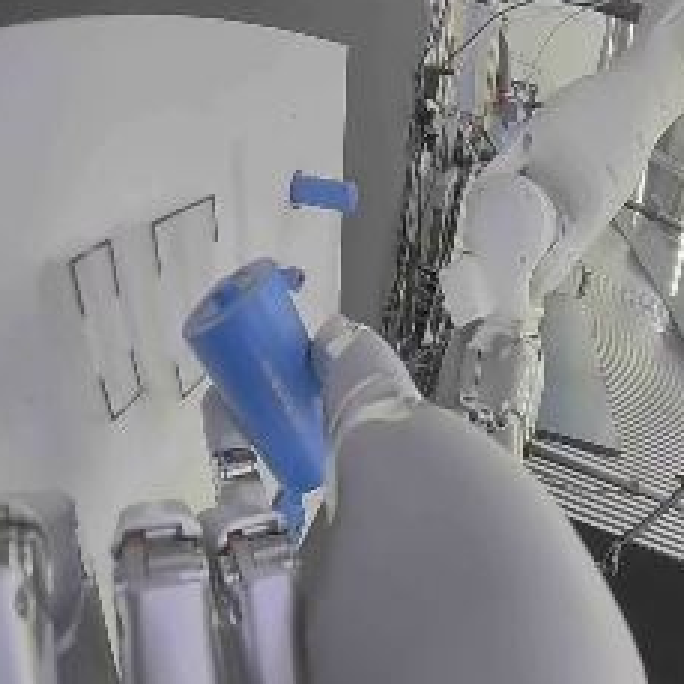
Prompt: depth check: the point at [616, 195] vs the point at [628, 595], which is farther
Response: The point at [628, 595].

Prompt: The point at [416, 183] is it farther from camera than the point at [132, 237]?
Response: Yes.

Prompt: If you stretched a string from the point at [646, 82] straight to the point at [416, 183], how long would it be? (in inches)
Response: Approx. 14.5 inches.

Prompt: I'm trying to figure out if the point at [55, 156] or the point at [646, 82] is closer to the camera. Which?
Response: The point at [55, 156].

